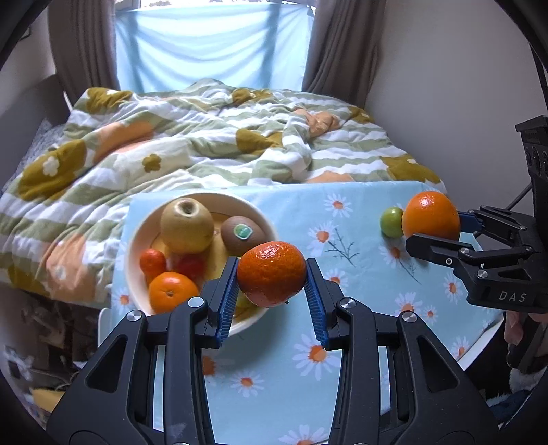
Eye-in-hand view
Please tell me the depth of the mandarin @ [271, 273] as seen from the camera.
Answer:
9.6 centimeters
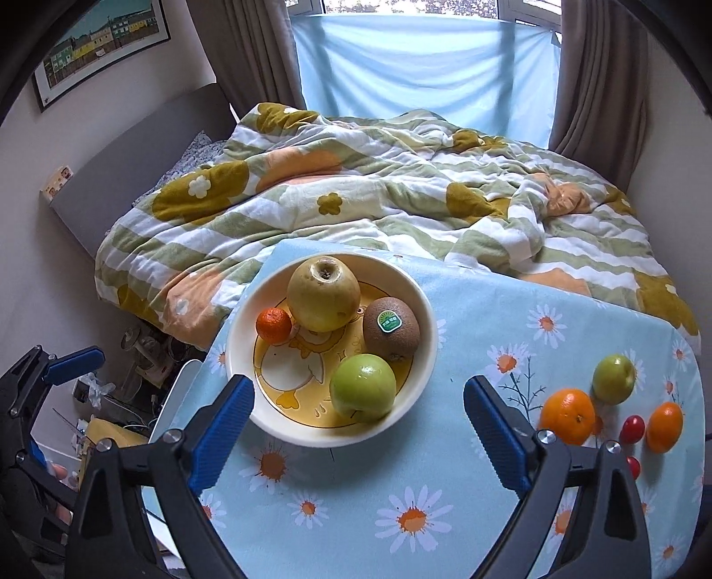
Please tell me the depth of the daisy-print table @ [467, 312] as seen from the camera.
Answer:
27.5 centimeters
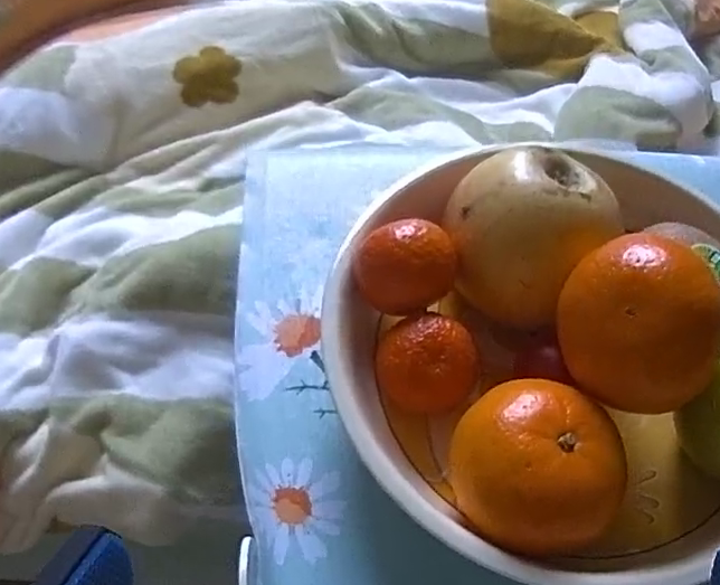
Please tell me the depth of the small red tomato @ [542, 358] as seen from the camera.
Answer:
23.9 centimeters
